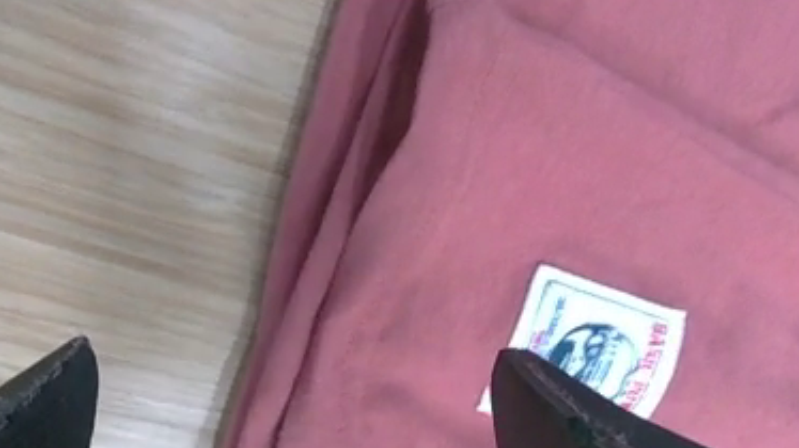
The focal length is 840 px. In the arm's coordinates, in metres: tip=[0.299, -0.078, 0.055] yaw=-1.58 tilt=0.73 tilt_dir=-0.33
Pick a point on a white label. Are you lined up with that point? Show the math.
White label: pixel (601, 340)
Going straight down, the gripper lands at: (252, 311)
Offset right in the picture: about 0.088 m
Offset up in the picture: about -0.013 m
Picture right, in the arm's axes = (cos(yaw), sin(yaw)) = (cos(-1.58), sin(-1.58)) = (-0.009, -1.000)
Picture up, in the arm's axes = (-sin(yaw), cos(yaw)) = (1.000, -0.009)
Move = offset right * picture right + offset up * picture up = 0.088 * (-0.009, -1.000) + (-0.013) * (1.000, -0.009) = (-0.014, -0.088) m
New position = tip + move = (0.299, -0.078) + (-0.014, -0.088) = (0.285, -0.166) m
Distance to move = sqrt((-0.014)^2 + (-0.088)^2) = 0.089 m
Lined up (within 0.02 m)? 0.089 >= 0.02, so no
